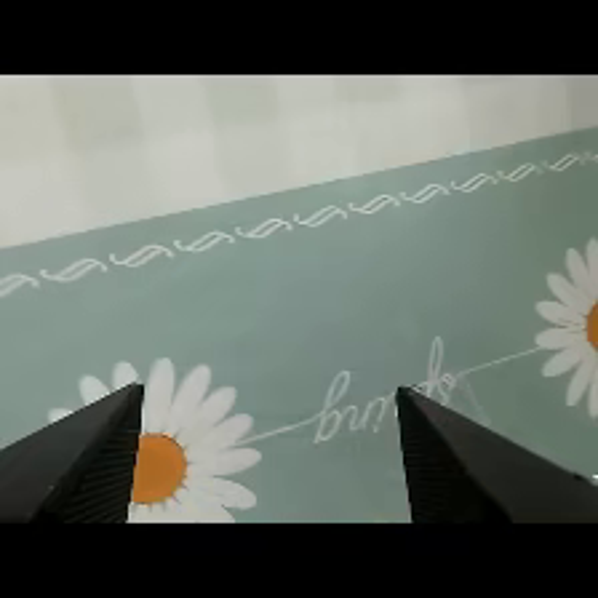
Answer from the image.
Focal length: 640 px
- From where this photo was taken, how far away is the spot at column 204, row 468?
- The distance from the camera to the spot at column 204, row 468 is 35.3 cm.
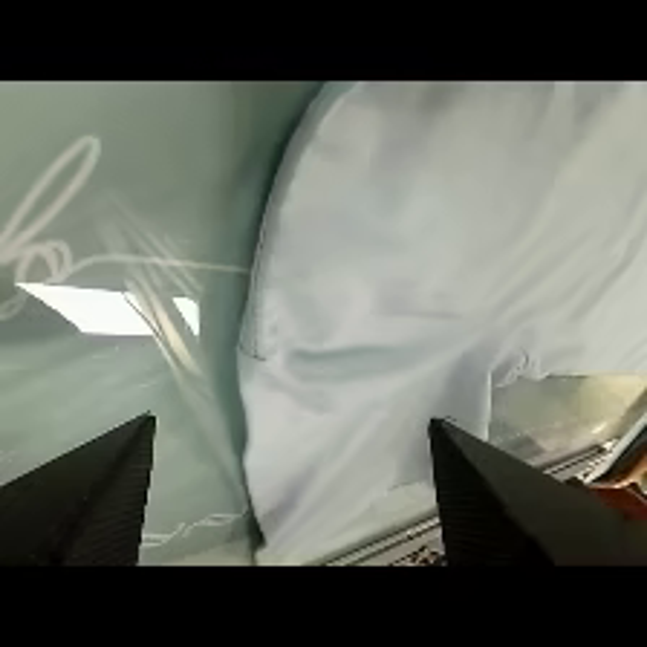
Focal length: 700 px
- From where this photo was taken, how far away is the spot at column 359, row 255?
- The distance from the camera to the spot at column 359, row 255 is 23.3 cm.
